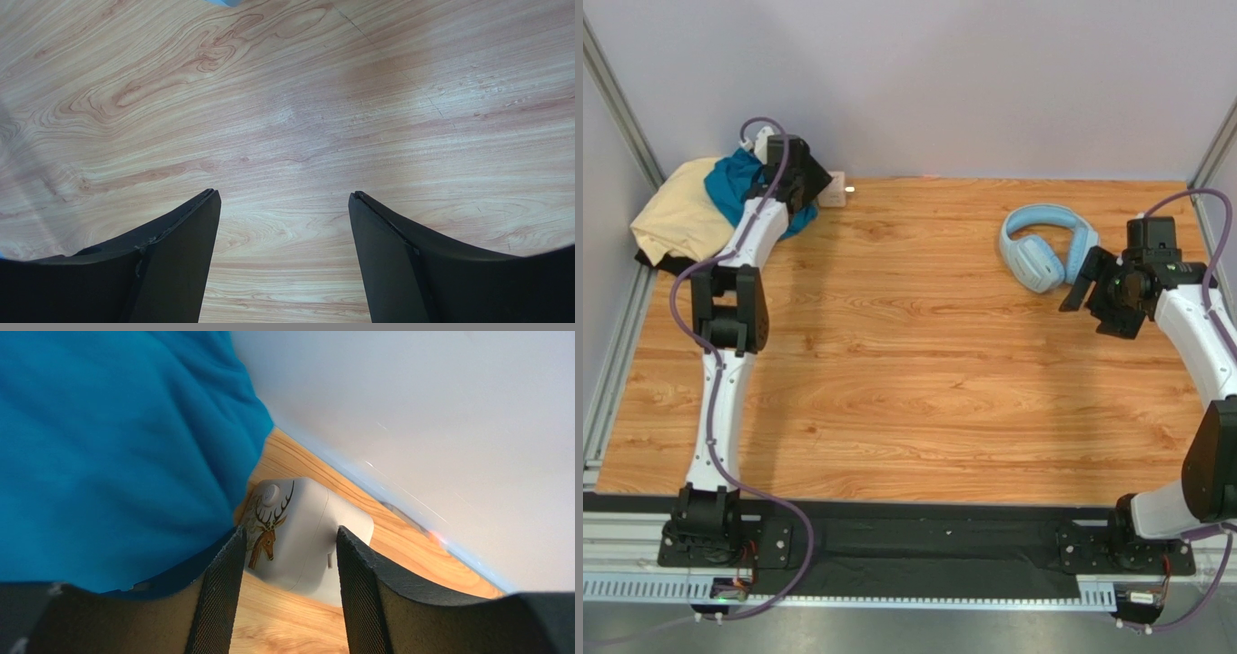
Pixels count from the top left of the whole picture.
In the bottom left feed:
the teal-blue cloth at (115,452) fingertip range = 8.5 cm
